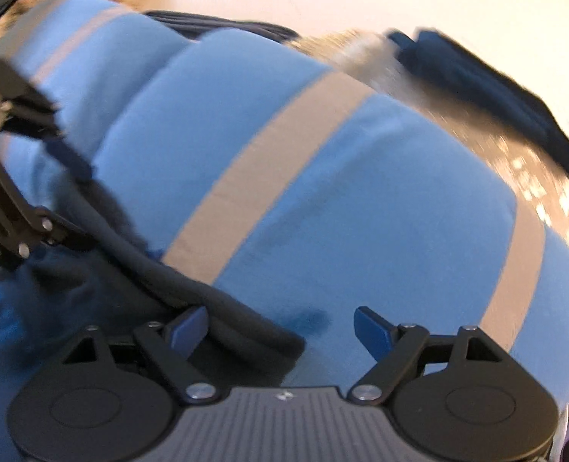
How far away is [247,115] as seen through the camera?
0.217 m

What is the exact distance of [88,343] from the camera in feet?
0.238

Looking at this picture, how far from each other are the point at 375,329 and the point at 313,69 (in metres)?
0.232

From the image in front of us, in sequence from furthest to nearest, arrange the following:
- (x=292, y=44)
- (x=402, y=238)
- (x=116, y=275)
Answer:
(x=292, y=44)
(x=402, y=238)
(x=116, y=275)

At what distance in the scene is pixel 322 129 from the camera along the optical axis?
0.209 metres

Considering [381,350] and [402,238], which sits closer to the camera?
[381,350]

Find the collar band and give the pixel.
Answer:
[246,326]

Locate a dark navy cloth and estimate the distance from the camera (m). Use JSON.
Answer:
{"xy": [494, 99], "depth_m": 0.249}

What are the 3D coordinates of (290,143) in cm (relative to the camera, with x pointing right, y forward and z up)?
(0.5, 20.7, 6.6)

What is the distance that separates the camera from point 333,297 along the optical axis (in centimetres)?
18.1

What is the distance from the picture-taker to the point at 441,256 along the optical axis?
18.1cm

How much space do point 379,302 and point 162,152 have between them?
0.677ft

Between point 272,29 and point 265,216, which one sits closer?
point 265,216

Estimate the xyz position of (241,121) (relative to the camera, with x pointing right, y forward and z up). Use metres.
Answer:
(-0.034, 0.216, 0.089)

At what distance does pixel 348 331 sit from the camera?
17.5 cm

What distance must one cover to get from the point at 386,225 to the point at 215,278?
0.407 feet

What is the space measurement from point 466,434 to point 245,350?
0.123 metres

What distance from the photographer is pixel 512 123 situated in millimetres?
259

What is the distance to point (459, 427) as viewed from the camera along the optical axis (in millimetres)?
39
